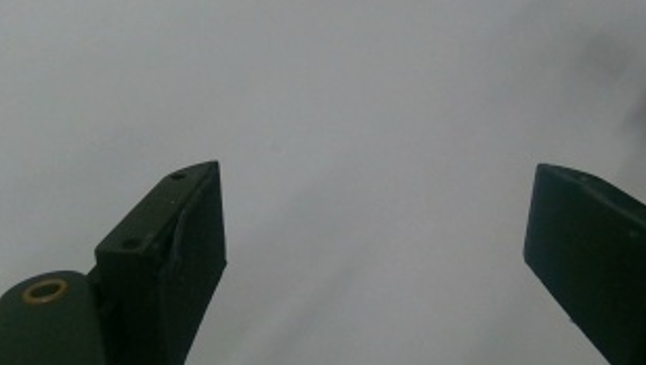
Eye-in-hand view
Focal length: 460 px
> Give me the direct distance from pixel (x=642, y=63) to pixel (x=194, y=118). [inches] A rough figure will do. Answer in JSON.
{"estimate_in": 11}
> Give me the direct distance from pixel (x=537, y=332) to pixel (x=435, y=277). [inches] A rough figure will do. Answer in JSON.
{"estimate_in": 2}
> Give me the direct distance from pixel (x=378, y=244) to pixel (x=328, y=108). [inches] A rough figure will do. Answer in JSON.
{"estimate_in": 3}
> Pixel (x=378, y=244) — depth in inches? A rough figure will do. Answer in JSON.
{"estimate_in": 8}
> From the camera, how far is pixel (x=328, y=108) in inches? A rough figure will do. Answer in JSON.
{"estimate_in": 9}
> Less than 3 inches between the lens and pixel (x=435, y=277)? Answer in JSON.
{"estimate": false}
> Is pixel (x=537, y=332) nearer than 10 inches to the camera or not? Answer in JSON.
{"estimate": true}
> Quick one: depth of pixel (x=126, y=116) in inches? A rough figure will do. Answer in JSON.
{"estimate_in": 8}
